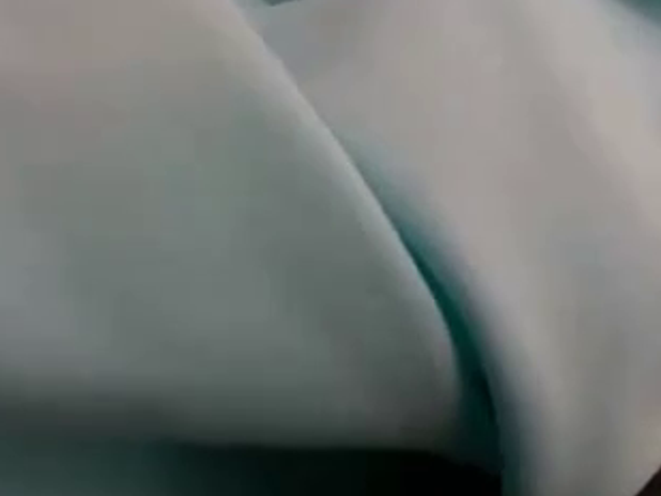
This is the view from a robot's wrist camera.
Operator: Give me the range from the camera to the surface at <360, 482>. Tell me briefly.
Robot: From the viewpoint of this photo, the surface at <360, 482> is 0.076 metres away.
Operator: Checking: how far is the surface at <63, 304> from the surface at <456, 398>? Tell me briefly.
Robot: Measured point to point, the surface at <63, 304> and the surface at <456, 398> are 0.039 metres apart.
Operator: Please tell me the depth of the surface at <608, 394> as seen from the camera. Tell me briefly.
Robot: The surface at <608, 394> sits 0.067 metres from the camera.
Operator: What's the distance from my viewpoint to the surface at <80, 274>? Tell me briefly.
Robot: The surface at <80, 274> sits 0.072 metres from the camera.
Operator: Compute the depth of the surface at <456, 398> in camera coordinates. Tell me briefly.
Robot: Measured from the camera, the surface at <456, 398> is 0.069 metres away.
